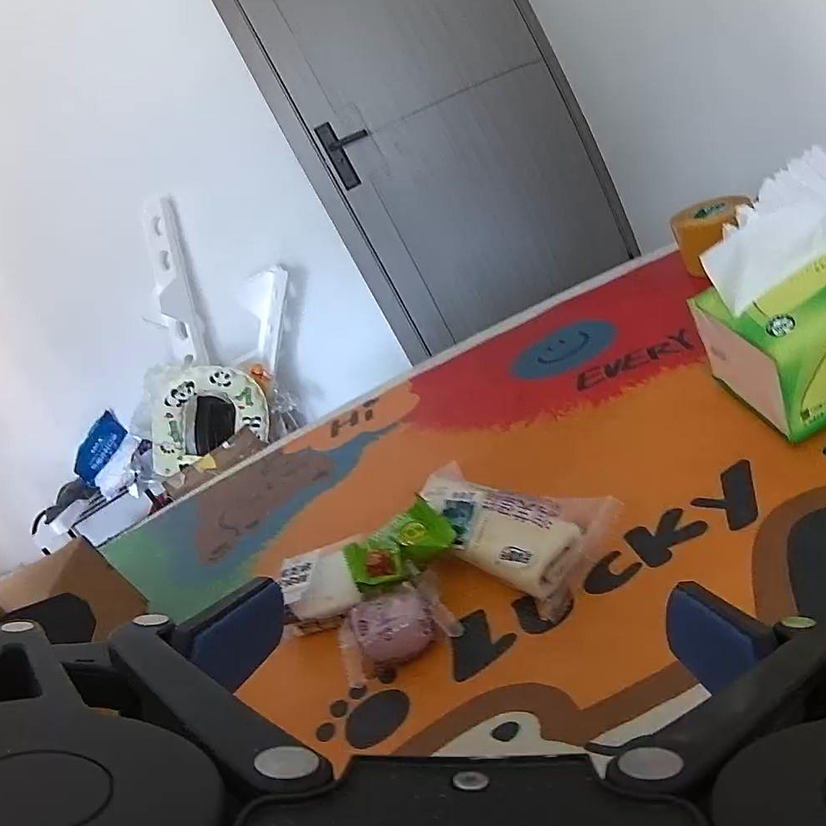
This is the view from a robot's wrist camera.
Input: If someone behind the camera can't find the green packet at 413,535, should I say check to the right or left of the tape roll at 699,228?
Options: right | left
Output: left
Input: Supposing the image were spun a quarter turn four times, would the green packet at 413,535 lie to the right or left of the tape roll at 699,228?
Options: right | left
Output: left
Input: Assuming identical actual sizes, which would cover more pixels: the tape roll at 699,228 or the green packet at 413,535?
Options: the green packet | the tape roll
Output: the green packet
